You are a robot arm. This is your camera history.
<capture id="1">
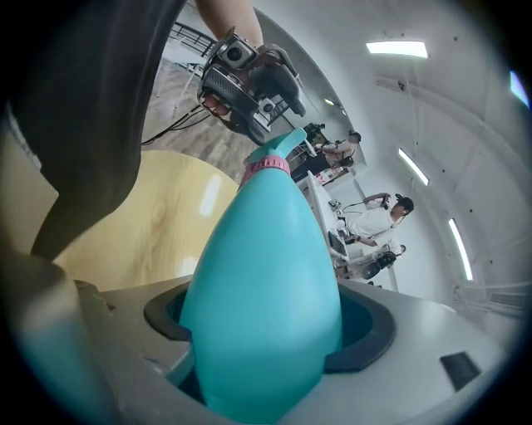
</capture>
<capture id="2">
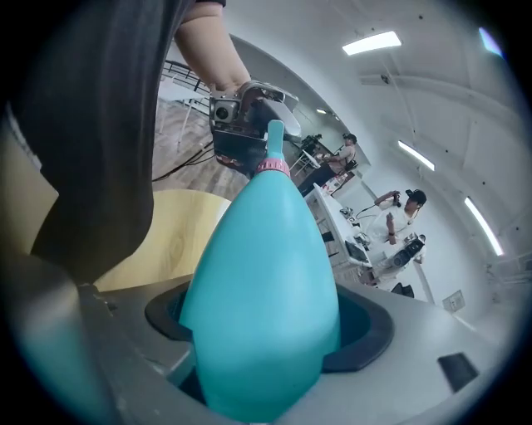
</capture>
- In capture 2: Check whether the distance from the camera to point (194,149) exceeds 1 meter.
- yes
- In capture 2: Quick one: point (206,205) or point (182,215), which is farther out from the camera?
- Point (206,205) is farther.
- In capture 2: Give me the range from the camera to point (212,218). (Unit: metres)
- I'd estimate 0.50 meters.
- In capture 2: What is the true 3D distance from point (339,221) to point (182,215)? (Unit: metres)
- Close to 1.49 meters.
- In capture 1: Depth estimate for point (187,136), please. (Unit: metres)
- Maybe 1.66 meters.
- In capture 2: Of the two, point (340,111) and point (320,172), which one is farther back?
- I think point (340,111).
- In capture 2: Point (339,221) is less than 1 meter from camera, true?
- no
